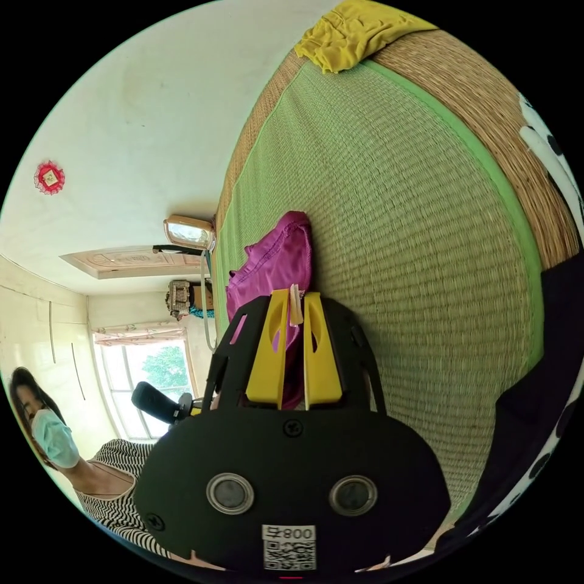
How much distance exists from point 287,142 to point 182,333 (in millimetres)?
3501

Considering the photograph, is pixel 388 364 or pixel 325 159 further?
pixel 325 159

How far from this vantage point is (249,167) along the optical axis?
38.2cm

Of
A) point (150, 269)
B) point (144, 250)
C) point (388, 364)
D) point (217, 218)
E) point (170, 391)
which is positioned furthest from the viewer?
point (170, 391)

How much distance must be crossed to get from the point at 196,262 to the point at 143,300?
1732 millimetres

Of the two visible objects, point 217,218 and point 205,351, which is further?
point 205,351

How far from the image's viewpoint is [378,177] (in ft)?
0.33

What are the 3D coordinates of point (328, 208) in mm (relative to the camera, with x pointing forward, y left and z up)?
(154, -34, 86)

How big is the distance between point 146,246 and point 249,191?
1553 mm

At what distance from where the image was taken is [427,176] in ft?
0.23

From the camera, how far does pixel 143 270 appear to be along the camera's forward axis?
1.78 meters

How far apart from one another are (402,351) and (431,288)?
0.05 metres

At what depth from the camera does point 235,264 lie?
53.5 cm

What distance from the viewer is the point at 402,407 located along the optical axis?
0.311 feet

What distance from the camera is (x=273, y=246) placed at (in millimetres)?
227

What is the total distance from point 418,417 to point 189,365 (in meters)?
3.77

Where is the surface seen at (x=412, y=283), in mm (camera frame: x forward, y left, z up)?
(93, -75, 8)

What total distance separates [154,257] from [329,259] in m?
2.18

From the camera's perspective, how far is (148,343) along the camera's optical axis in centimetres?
243.9

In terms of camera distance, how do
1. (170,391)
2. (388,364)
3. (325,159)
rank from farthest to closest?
(170,391) → (325,159) → (388,364)

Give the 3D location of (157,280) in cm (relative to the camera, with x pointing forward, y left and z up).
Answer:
(214.6, 212.2, 23.7)

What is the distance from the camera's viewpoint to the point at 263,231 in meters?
0.31

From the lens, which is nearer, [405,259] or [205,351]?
[405,259]
